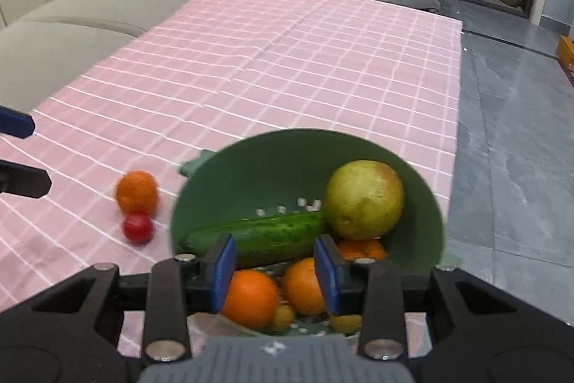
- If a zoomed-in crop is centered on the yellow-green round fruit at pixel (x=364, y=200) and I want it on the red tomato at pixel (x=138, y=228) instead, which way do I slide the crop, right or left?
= left
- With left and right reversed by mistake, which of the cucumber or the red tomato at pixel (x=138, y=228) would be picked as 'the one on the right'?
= the red tomato
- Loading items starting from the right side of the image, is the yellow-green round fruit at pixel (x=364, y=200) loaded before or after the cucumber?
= before
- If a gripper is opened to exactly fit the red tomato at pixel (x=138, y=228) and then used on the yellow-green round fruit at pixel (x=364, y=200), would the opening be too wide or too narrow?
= too narrow
